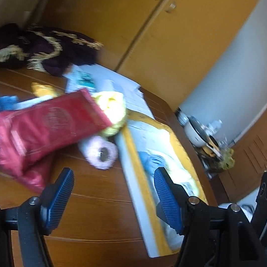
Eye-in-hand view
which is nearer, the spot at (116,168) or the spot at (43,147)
spot at (43,147)
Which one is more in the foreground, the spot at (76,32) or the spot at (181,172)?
spot at (181,172)
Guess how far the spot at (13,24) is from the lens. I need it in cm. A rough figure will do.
22
